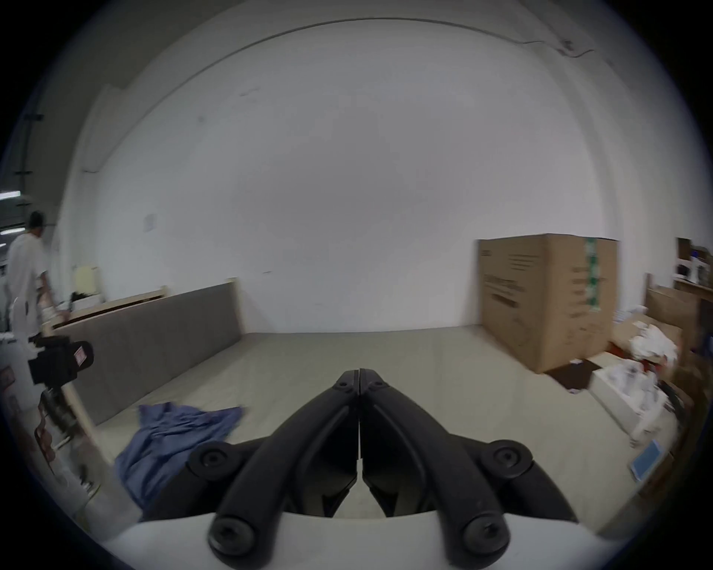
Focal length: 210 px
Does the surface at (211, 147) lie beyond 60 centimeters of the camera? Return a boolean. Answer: true
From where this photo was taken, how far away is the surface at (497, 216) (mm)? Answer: The surface at (497, 216) sits about 1021 millimeters away.
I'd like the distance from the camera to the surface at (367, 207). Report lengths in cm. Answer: About 111.4 centimeters.
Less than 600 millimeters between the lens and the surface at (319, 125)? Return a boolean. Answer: false
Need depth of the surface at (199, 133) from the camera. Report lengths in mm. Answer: 1135 millimeters or so.
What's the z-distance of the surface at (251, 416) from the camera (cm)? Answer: Depth: 50.4 centimeters.
